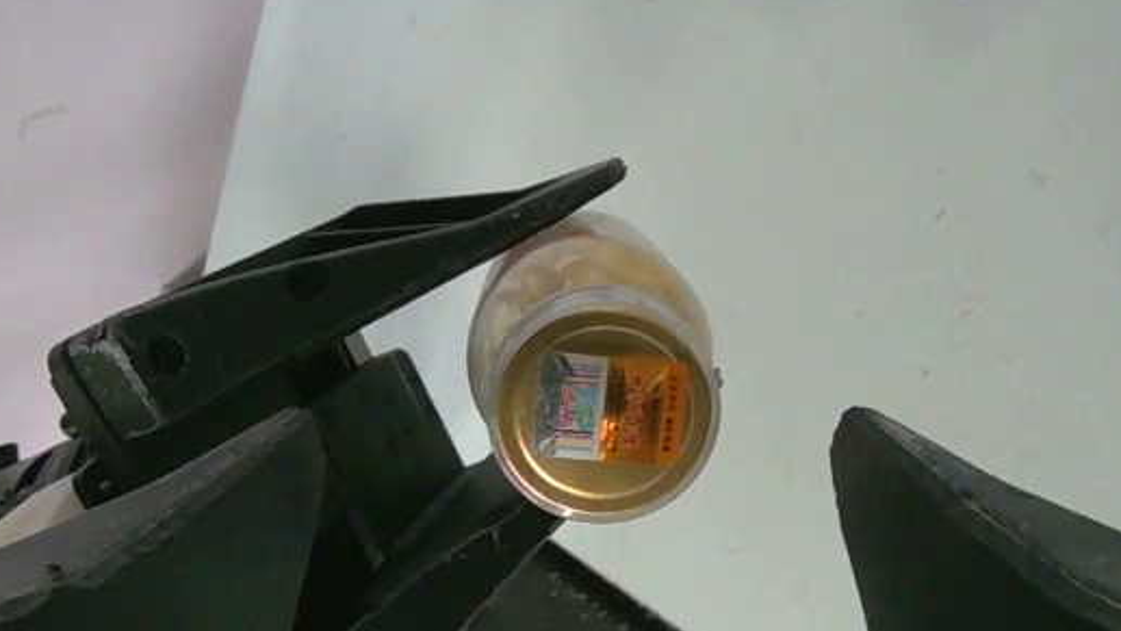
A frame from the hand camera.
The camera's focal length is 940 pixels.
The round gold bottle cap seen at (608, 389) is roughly 4 cm across.
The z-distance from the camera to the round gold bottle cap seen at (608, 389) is 16 cm.
